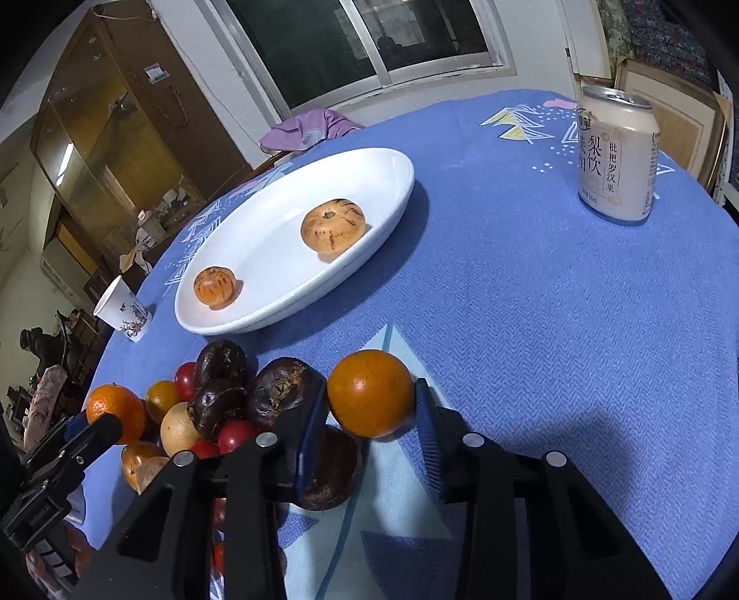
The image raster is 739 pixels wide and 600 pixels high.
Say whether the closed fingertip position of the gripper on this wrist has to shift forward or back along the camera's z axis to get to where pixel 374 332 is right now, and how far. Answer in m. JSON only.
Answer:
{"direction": "forward", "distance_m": 0.036}

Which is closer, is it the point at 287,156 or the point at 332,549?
the point at 332,549

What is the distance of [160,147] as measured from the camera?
0.776 meters

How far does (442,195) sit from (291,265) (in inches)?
5.67

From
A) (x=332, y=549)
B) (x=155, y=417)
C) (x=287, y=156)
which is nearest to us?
(x=332, y=549)

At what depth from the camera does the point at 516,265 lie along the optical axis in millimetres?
155

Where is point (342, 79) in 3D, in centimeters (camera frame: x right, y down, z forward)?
(-14.5, -115.4, 103.2)

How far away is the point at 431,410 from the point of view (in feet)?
0.309

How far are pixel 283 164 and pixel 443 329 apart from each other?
1.700ft

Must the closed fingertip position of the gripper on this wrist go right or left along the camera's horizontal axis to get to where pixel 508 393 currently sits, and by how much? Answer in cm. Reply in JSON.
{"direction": "right", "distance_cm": 6.1}

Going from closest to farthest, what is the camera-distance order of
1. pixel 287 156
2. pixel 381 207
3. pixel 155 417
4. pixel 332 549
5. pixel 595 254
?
pixel 332 549, pixel 595 254, pixel 155 417, pixel 381 207, pixel 287 156

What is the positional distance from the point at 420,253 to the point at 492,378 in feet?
0.339

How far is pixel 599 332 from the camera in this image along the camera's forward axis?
109mm

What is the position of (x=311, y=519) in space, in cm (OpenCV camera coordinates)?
(-2.9, 9.8, 10.9)

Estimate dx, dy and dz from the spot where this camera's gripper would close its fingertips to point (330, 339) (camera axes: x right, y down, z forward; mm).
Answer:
(-26, -22, 44)

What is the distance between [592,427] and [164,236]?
1.514 m

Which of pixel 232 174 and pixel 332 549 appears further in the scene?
pixel 232 174

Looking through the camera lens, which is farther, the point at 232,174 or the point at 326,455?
the point at 232,174

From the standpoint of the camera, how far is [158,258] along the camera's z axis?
1.100m

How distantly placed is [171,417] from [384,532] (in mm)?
148

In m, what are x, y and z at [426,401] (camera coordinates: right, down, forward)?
(0.020, 0.032, 0.101)

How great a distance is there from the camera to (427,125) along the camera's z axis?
0.356 meters

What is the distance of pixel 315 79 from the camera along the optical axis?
1039mm

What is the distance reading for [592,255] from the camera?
136 millimetres

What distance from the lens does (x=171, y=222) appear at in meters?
1.111

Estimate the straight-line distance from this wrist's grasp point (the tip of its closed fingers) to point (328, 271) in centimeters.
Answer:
7.0

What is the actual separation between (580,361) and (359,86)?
1.470m
